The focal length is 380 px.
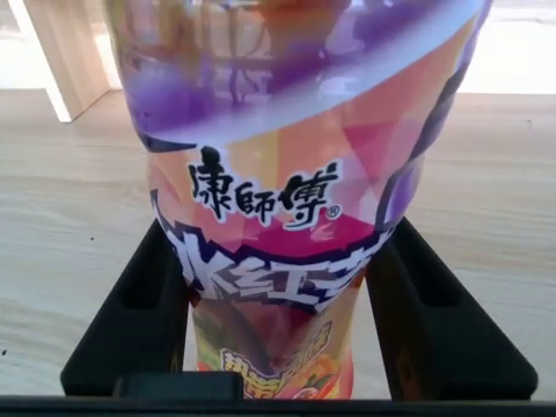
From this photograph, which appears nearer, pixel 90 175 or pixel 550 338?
pixel 550 338

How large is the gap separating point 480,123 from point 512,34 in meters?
0.097

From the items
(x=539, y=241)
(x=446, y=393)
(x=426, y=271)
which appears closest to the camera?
(x=446, y=393)

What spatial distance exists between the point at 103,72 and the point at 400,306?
1.836ft

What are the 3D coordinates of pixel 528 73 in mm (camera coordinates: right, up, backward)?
(275, 148, -440)

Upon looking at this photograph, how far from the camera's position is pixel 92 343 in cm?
7.0

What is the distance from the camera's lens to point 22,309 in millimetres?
260

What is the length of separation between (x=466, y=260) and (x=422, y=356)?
229 millimetres

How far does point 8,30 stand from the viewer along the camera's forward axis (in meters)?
0.516

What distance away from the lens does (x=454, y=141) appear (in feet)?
1.292

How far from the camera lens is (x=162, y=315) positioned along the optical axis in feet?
0.253

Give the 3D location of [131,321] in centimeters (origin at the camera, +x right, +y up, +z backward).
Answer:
(-3.0, -2.3, -7.5)

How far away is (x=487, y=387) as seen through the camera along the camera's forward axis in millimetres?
68

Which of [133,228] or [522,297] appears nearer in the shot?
[522,297]

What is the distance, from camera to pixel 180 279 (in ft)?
0.289

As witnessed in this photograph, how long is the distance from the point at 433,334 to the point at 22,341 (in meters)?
0.268

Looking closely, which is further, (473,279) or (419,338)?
(473,279)

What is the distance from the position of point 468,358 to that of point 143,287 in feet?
0.220

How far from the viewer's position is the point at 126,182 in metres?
0.372

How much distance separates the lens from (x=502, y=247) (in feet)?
0.951

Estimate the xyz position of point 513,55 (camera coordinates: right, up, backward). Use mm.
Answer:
(253, 165, -430)

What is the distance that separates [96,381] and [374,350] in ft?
0.631

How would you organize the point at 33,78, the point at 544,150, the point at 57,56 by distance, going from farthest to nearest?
the point at 33,78, the point at 57,56, the point at 544,150
